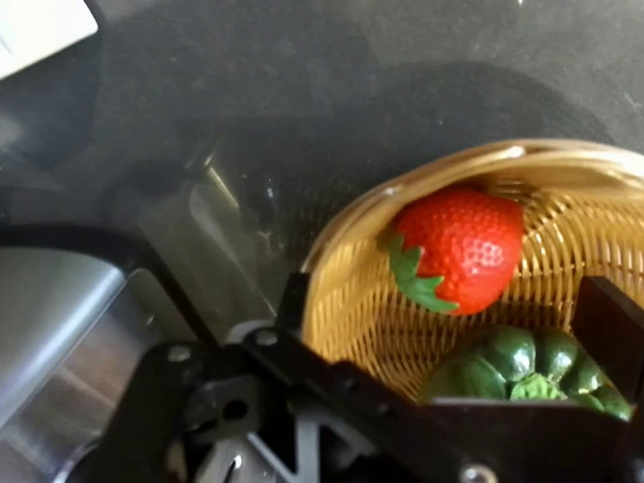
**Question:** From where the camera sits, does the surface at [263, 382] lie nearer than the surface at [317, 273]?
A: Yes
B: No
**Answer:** A: Yes

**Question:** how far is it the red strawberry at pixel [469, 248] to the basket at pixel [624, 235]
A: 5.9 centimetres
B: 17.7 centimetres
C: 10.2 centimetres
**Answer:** A: 5.9 centimetres

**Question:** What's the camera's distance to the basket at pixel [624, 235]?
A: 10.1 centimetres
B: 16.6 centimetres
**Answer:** B: 16.6 centimetres

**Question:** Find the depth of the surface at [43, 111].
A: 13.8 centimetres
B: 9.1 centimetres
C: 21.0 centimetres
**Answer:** C: 21.0 centimetres

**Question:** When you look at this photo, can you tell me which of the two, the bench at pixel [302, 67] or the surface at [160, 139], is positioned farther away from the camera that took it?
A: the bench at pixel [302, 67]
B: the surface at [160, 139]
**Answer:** B: the surface at [160, 139]

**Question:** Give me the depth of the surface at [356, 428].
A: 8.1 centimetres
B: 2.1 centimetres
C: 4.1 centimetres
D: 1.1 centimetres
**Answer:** A: 8.1 centimetres

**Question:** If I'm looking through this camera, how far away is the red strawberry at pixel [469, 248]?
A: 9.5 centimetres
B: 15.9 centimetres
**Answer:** B: 15.9 centimetres

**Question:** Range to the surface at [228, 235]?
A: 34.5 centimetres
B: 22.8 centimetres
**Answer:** B: 22.8 centimetres

